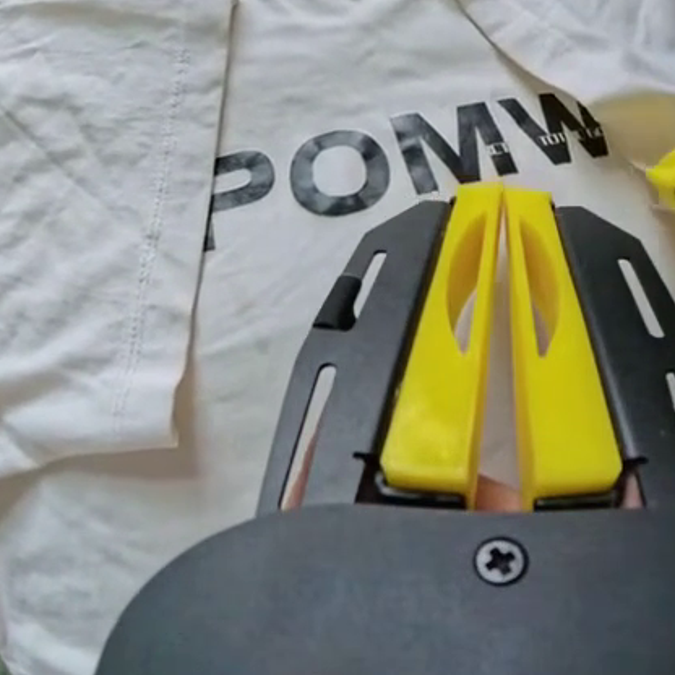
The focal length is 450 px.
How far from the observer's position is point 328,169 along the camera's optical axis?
0.654 ft

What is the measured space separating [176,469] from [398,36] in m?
0.23

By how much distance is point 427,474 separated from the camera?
2.76 inches

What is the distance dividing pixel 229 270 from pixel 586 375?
0.16 meters

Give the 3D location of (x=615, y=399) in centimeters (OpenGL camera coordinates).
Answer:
(4.5, -1.3, -6.7)

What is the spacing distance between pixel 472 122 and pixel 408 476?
0.18 meters

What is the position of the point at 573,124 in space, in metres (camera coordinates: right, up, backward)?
(0.116, 0.107, -0.190)

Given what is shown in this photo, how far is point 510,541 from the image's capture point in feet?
0.18

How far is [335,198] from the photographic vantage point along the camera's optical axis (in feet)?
0.65

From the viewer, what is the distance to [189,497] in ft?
0.60

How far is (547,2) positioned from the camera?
0.645 ft

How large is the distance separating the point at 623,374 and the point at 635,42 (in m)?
0.25

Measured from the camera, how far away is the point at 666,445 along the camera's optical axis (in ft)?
0.19

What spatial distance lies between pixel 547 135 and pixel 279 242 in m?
0.14

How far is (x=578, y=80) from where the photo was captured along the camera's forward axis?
18.8 cm

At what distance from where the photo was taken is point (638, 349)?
0.231 feet

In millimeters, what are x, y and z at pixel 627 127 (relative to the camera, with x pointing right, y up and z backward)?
(145, 106, -182)

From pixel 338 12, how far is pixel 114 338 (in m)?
0.20
